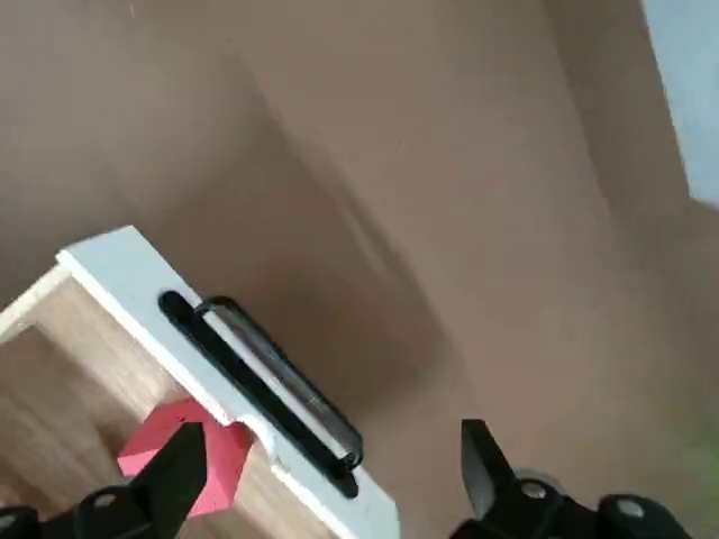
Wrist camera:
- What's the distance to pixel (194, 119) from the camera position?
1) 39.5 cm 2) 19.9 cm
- 1
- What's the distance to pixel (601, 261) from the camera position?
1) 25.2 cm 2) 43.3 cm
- 2
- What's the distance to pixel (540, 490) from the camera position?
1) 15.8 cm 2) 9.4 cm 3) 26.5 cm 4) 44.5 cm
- 2
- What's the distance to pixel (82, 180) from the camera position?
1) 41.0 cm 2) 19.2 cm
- 1
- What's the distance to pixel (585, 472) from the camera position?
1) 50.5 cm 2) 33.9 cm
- 1
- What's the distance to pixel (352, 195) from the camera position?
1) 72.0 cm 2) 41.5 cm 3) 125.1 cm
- 2
